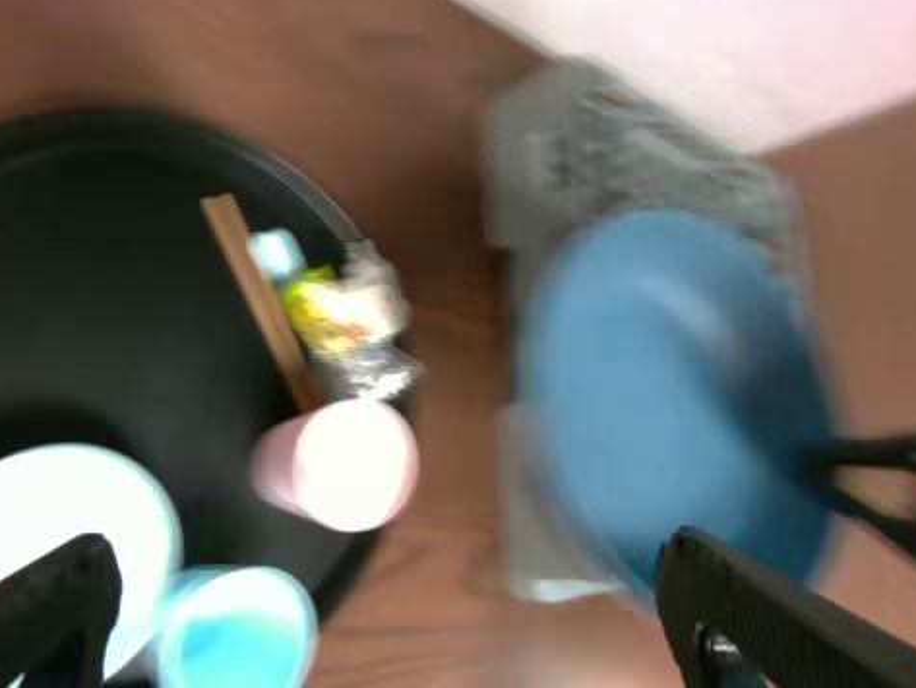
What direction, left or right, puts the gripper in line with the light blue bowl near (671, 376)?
Pretty sure it's right.
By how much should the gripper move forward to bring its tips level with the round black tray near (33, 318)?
That'd be 25.3 centimetres.
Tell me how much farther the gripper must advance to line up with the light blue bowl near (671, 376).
23.4 centimetres more.
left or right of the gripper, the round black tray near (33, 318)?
Left, that's it.
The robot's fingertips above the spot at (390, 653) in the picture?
Yes.
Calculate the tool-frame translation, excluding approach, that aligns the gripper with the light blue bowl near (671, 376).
The sideways and vertical offset from the gripper's axis to the light blue bowl near (671, 376) is 15.6 centimetres to the right and 9.9 centimetres down.
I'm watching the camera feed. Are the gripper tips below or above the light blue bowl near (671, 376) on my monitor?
In the 2D image, the gripper tips are below the light blue bowl near (671, 376).
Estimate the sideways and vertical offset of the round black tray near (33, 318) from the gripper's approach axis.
Move the gripper 20.2 centimetres to the left and 7.3 centimetres down.
